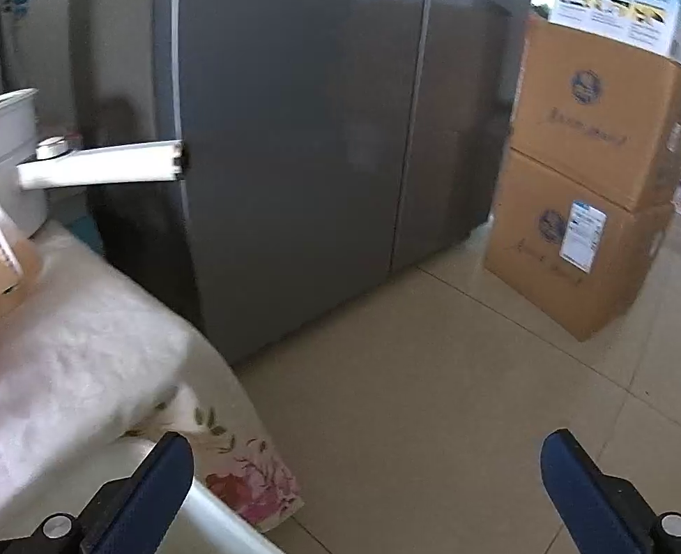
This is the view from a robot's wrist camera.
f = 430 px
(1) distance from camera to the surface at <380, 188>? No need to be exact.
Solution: From where the picture was taken, the surface at <380, 188> is about 28 in away.
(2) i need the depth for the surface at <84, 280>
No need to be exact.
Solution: The distance between the lens and the surface at <84, 280> is 14 in.
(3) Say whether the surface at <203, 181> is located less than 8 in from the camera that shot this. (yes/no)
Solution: No.
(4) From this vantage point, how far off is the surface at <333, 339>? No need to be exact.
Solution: Seen from the camera, the surface at <333, 339> lies at a depth of 30 in.
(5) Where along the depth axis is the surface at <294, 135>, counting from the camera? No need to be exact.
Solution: Looking through the camera, the surface at <294, 135> is about 21 in away.
